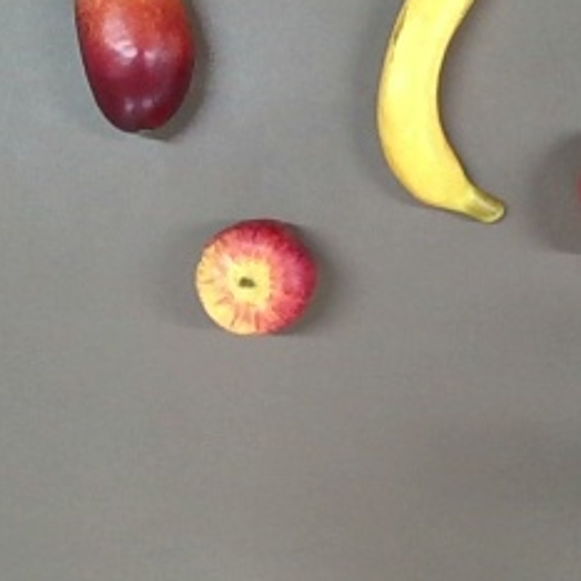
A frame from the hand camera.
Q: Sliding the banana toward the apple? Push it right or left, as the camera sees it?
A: left
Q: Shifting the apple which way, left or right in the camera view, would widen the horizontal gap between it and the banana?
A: left
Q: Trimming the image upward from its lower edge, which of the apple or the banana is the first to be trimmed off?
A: the apple
